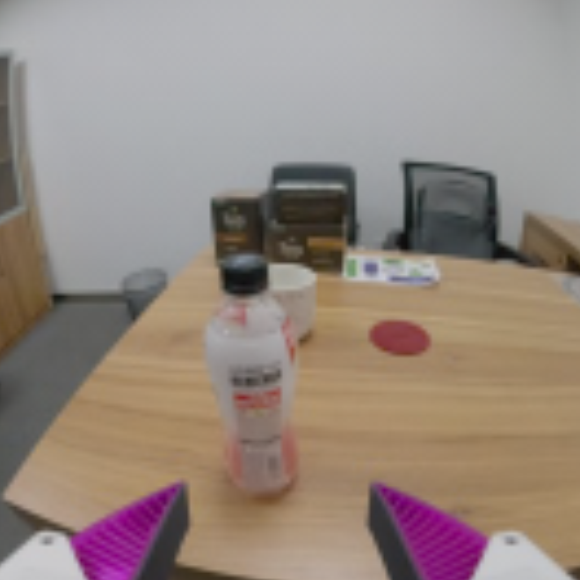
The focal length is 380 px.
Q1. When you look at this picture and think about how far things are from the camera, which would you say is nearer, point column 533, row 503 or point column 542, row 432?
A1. Between point column 533, row 503 and point column 542, row 432, the one more in the foreground is point column 533, row 503.

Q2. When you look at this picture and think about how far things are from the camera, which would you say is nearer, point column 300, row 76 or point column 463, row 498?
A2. Between point column 300, row 76 and point column 463, row 498, the one more in the foreground is point column 463, row 498.

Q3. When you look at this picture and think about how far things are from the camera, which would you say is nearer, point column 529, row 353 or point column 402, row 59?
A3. Between point column 529, row 353 and point column 402, row 59, the one more in the foreground is point column 529, row 353.

